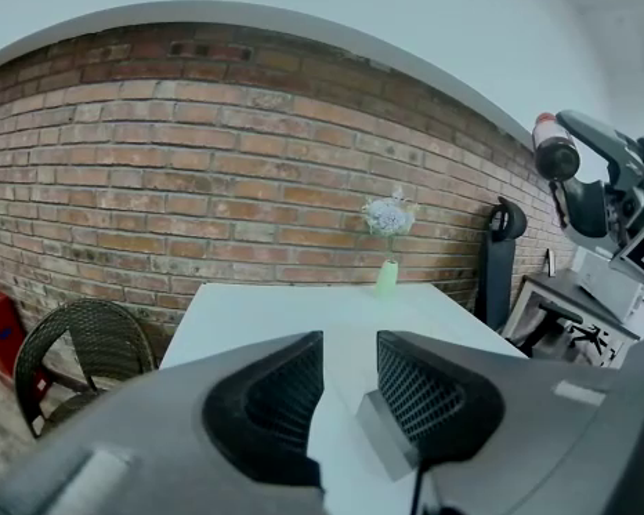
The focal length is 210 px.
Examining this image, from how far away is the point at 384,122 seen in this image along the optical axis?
52.0 cm

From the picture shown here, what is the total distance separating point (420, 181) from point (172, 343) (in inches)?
31.52

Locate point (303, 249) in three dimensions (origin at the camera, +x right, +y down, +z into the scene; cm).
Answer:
(-5.6, -2.4, 62.3)

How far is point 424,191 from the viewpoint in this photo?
633 mm

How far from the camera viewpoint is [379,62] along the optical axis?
1.447 feet

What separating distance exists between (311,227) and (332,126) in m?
0.292

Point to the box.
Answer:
(383, 428)

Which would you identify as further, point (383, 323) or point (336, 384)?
point (383, 323)

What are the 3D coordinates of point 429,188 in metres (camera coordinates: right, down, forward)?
(0.369, -0.237, 0.634)

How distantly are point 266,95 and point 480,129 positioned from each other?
78.7cm

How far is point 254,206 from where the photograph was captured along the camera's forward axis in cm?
54.8

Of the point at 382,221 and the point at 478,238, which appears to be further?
the point at 478,238

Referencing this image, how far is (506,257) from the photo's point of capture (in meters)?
0.691

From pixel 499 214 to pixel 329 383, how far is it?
0.881 meters

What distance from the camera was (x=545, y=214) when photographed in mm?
878

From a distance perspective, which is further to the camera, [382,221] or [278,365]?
[382,221]

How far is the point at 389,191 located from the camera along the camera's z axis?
0.607 m

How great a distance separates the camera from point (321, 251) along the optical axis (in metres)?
0.639
